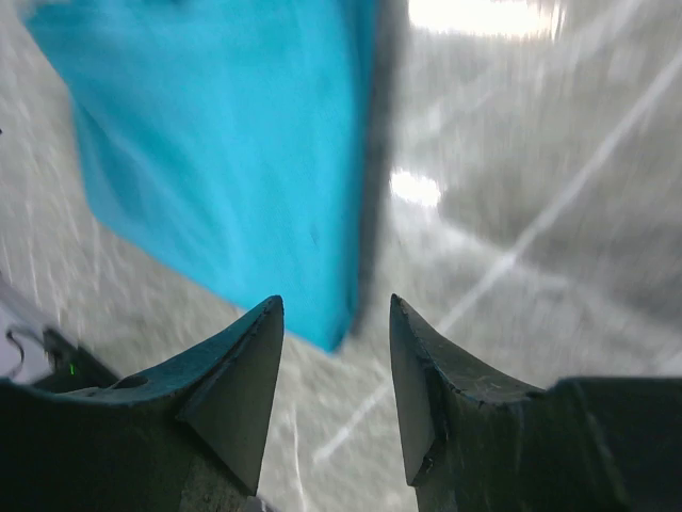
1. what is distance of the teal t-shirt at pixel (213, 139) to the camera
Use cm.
22.7cm
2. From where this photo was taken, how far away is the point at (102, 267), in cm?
40.7cm
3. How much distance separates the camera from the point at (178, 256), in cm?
28.6cm
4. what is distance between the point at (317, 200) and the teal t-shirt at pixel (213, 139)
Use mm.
77mm
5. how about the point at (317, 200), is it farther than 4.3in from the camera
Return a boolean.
true
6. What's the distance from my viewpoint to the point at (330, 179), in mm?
187mm
